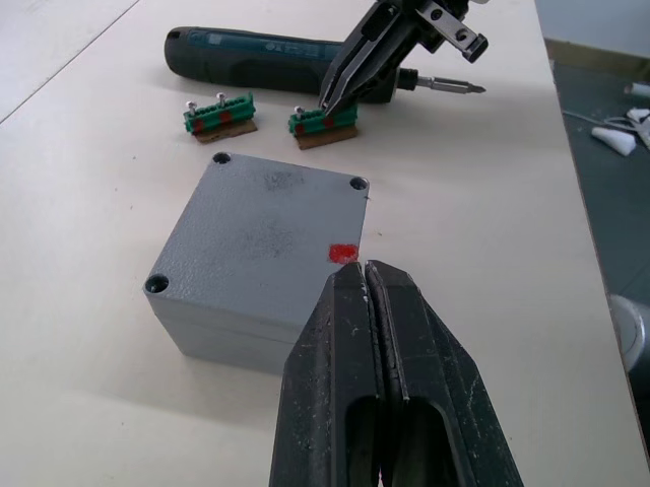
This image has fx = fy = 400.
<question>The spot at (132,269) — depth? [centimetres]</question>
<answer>About 20.8 centimetres.</answer>
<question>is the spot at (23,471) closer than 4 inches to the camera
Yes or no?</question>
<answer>No.</answer>
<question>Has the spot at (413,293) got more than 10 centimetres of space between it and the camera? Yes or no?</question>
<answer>No.</answer>
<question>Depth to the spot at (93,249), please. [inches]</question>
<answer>About 8.4 inches.</answer>
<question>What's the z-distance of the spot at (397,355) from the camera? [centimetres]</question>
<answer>About 6.3 centimetres.</answer>
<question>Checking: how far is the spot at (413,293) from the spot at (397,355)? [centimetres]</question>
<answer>About 1.6 centimetres.</answer>
